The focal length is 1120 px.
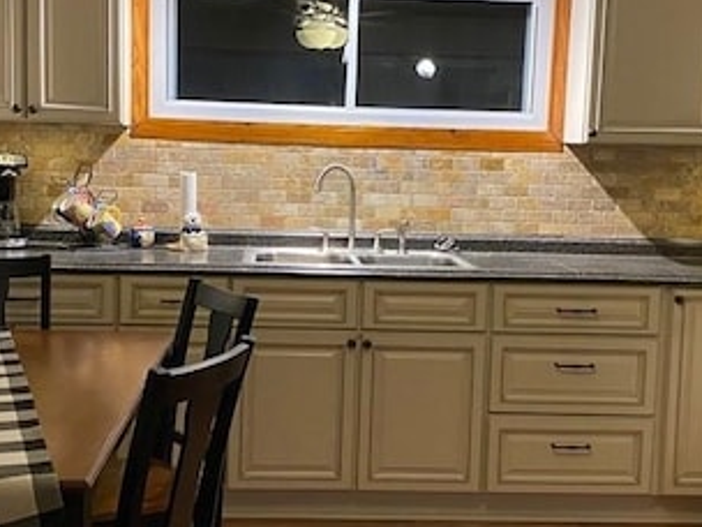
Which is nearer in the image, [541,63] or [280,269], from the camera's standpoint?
[280,269]

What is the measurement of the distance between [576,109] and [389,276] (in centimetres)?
107

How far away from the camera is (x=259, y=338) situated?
3733 mm

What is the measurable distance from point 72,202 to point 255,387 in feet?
3.29

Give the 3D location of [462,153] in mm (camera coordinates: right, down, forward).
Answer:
(437, -428, 4373)

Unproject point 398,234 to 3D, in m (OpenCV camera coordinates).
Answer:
(0.18, -0.11, 4.34)

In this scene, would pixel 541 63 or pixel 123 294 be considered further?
pixel 541 63

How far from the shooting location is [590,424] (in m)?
3.87

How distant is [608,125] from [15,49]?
2.13 metres

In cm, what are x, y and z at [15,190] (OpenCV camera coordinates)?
(-124, -27, 413)

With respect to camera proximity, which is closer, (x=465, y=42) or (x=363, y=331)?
(x=363, y=331)

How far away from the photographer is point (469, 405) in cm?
383

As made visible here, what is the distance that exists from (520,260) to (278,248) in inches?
36.3

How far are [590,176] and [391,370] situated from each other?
1.23 m

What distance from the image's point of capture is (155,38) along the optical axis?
4287 mm

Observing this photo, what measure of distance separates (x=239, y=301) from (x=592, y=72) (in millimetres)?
1927

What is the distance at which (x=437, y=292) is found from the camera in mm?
3764

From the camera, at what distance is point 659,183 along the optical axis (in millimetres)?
4402

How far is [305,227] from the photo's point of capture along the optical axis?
4.34m

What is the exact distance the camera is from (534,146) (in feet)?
14.4

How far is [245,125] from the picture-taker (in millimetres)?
4323
